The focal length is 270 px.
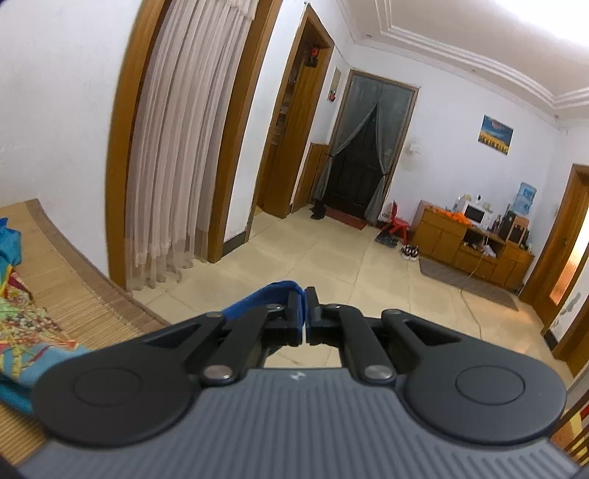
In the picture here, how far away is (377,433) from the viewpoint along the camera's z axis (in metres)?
0.040

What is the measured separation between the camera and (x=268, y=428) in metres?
0.042

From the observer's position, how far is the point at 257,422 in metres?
0.044

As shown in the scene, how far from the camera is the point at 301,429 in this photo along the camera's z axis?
0.042 metres

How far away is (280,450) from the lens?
38 mm

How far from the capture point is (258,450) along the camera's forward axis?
0.123ft

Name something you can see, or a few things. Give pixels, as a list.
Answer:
- dark curtained door (361,158)
- low wooden cabinet (475,247)
- mat (74,265)
- sheer curtain (184,147)
- tiled floor (313,251)

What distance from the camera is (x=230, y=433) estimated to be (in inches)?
1.60

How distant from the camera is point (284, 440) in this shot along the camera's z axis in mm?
40
